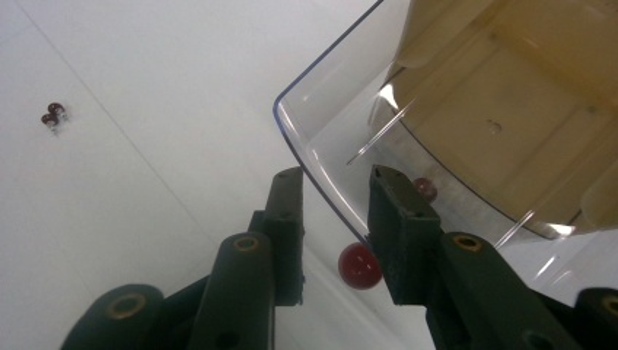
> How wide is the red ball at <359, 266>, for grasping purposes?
~0.5 inches.
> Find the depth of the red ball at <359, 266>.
~3.7 inches.
